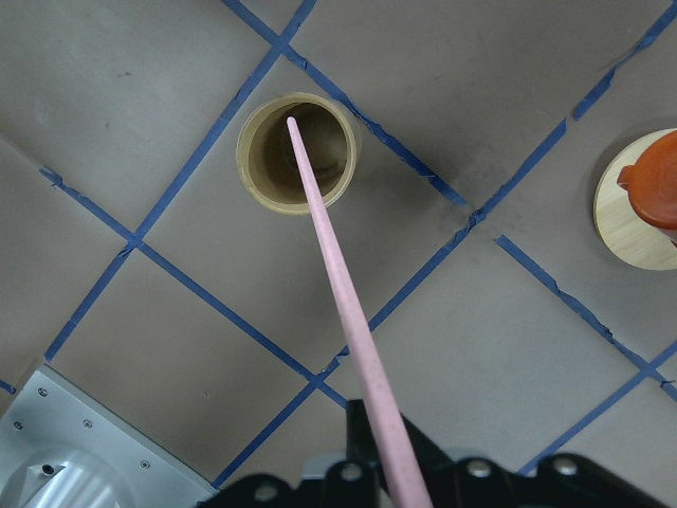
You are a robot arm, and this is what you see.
viewer distance to the surface at (513,416) ... 51.8 cm
the surface at (270,490) or the surface at (621,162) in front ... The surface at (270,490)
point-to-point distance the surface at (602,346)–the surface at (648,271) ... 8.6 cm
deeper object, the surface at (22,442) vs the surface at (602,346) ... The surface at (22,442)
the surface at (75,167) z distance from camera ... 47.6 cm
measured depth of the surface at (648,271) ... 46.2 cm
